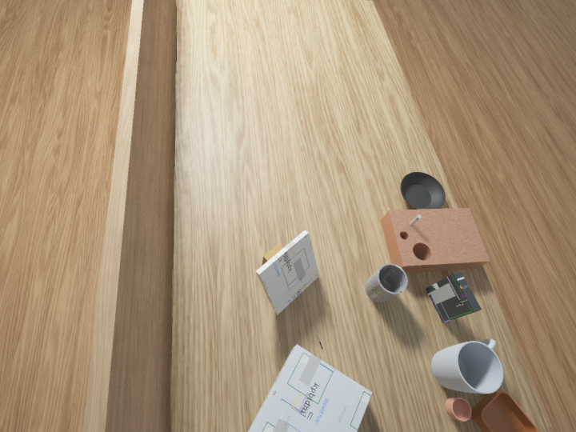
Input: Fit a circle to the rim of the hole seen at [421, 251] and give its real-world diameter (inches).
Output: About 1.6 inches
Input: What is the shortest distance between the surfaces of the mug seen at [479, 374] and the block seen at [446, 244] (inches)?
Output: About 5.9 inches
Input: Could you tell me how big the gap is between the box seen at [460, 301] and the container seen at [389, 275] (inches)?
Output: About 3.0 inches
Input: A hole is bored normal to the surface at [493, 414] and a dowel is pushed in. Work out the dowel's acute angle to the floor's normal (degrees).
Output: About 0 degrees
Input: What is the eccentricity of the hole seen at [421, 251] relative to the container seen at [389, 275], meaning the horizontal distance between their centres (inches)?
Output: About 4.3 inches
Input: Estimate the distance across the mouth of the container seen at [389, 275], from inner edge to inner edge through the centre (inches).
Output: About 2.1 inches
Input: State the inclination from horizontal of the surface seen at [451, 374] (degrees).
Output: About 88 degrees
